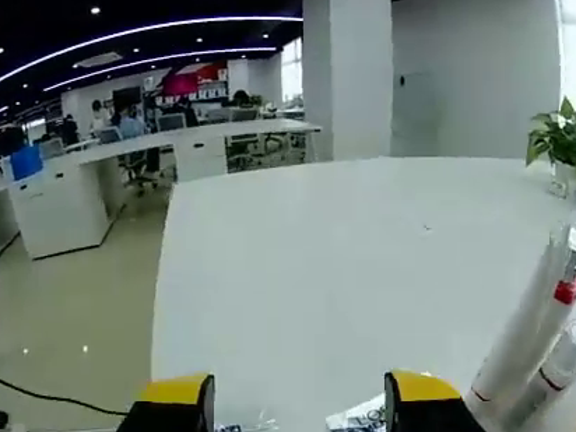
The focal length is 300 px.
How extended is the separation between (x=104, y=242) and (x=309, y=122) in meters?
2.30

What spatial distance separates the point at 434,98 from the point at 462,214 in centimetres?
272.7

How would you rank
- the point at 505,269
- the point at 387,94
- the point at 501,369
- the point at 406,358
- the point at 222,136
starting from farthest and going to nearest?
the point at 387,94 → the point at 222,136 → the point at 505,269 → the point at 406,358 → the point at 501,369

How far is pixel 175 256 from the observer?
47.9 cm

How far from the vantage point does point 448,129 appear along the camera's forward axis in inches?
103.64

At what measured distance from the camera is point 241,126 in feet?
8.91

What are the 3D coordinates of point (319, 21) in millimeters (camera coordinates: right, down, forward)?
(287, -1881, 2383)

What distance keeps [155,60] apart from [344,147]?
14.464 ft

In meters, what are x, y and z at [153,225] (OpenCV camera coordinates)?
(-1.195, 0.071, 2.421)

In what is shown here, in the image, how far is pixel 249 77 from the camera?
17.120 ft

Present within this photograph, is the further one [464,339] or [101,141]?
[101,141]

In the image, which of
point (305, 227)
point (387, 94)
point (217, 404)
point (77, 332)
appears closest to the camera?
point (217, 404)

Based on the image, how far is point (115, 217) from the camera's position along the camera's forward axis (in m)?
2.60

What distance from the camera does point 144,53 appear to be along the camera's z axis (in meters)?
4.51

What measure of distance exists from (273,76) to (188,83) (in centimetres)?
178.7

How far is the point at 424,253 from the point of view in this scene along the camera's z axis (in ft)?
1.47

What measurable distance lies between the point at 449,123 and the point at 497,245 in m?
2.68

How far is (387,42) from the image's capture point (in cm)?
238.6

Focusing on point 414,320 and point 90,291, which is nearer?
point 414,320

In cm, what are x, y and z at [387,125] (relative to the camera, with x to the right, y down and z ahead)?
(97.8, -91.2, 270.6)

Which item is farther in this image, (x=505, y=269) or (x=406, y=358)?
(x=505, y=269)

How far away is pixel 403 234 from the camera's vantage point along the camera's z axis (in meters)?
0.52

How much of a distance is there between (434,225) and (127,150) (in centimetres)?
221.0
